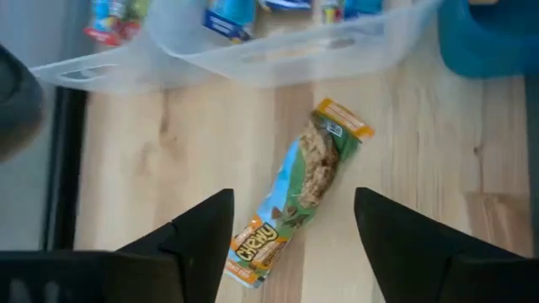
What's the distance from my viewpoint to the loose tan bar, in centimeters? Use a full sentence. Relative to the camera, the loose tan bar sits at a depth of 16.9 cm.
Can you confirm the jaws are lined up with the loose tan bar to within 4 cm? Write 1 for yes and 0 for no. 1
